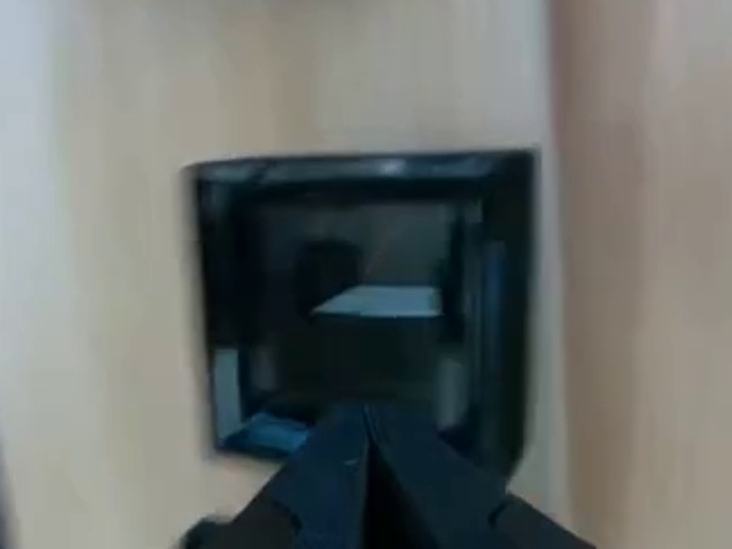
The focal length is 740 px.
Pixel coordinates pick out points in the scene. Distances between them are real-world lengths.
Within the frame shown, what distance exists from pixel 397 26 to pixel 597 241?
76mm

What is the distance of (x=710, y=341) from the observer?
18.9 cm

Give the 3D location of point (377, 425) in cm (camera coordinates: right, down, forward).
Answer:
(0.1, 1.9, 9.4)

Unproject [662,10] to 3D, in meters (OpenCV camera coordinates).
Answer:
(0.070, -0.063, 0.185)

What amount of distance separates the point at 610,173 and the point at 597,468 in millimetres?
79

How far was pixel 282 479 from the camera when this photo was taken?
0.08 meters

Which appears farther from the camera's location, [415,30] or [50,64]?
[50,64]

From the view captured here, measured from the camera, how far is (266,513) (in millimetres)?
68

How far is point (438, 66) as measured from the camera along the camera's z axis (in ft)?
0.63

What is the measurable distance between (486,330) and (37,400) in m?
0.19

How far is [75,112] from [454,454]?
205 millimetres

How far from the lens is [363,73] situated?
0.20 m

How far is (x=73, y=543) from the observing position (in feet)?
0.91

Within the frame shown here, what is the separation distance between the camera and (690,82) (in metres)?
0.18

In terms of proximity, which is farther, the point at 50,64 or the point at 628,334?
the point at 50,64

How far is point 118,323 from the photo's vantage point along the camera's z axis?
0.25m

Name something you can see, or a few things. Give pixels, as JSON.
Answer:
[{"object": "glossy black raised-rim square plate", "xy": [361, 302]}]
